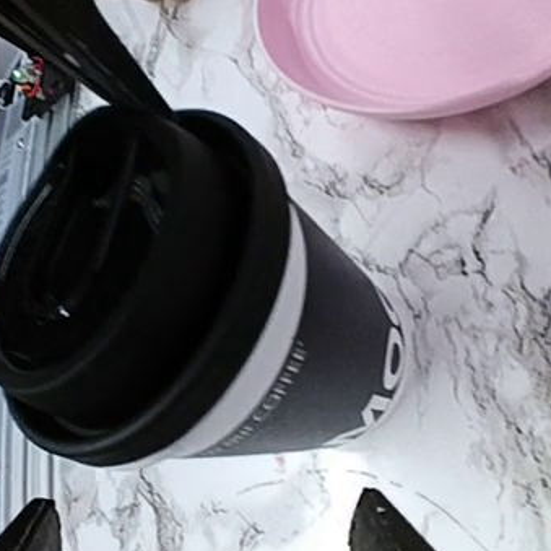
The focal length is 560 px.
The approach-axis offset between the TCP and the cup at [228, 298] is 24 millimetres.
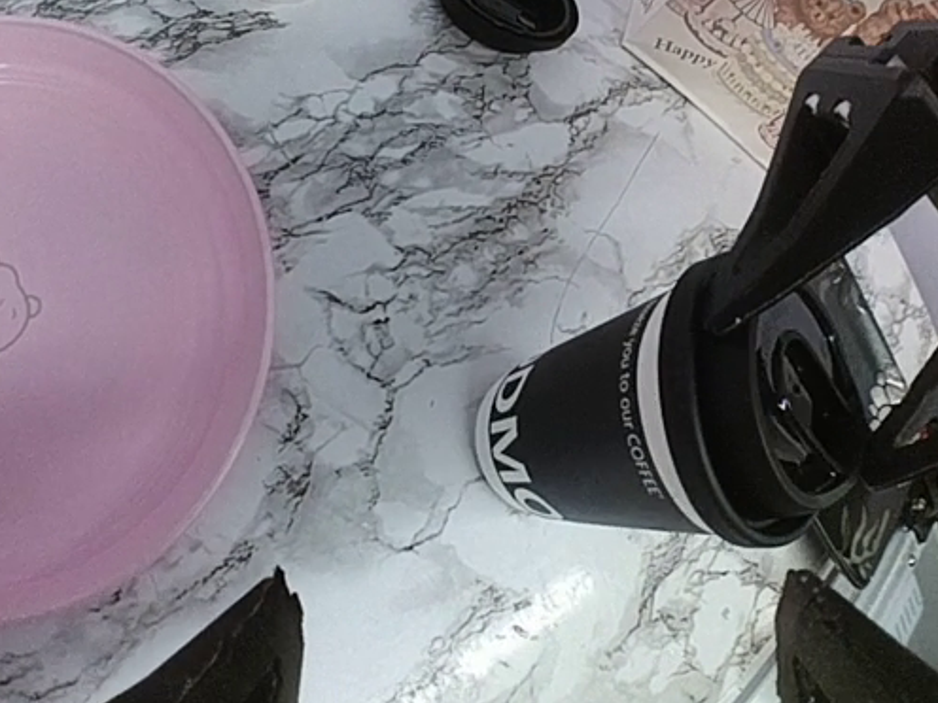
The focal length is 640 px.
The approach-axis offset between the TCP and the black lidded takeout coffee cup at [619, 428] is 74 millimetres.
